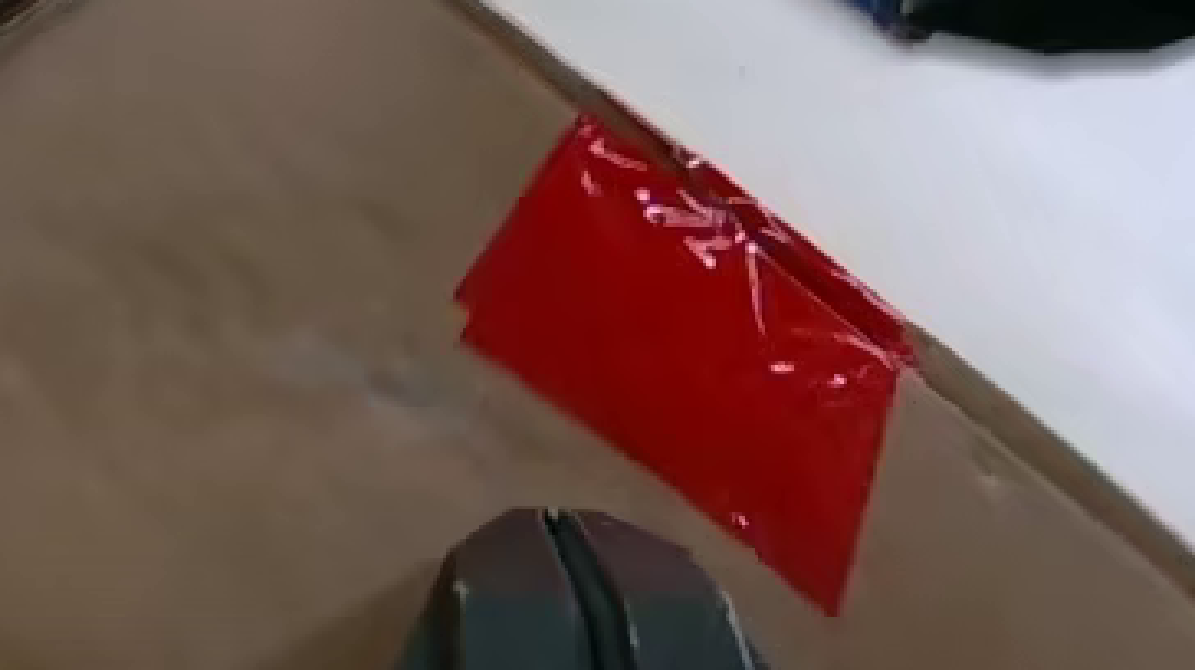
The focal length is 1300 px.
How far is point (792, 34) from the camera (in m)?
0.27
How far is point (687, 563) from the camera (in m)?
0.09
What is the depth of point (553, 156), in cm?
13.2
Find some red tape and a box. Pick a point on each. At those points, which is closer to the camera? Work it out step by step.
Red tape: pixel (638, 287), depth ≈ 12.8 cm
Box: pixel (11, 468), depth ≈ 9.0 cm
Compare the depths: 9.0 < 12.8
Answer: box
